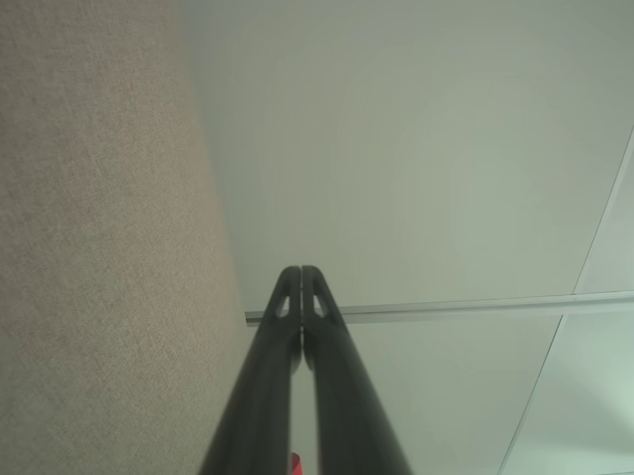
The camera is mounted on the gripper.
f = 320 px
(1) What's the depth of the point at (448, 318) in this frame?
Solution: I'd say 0.972 meters.
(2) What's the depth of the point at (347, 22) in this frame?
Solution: I'd say 0.633 meters.
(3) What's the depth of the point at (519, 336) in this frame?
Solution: I'd say 0.995 meters.
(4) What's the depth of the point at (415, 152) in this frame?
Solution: I'd say 0.757 meters.
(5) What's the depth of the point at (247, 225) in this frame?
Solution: I'd say 0.815 meters.
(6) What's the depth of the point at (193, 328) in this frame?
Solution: I'd say 0.317 meters.
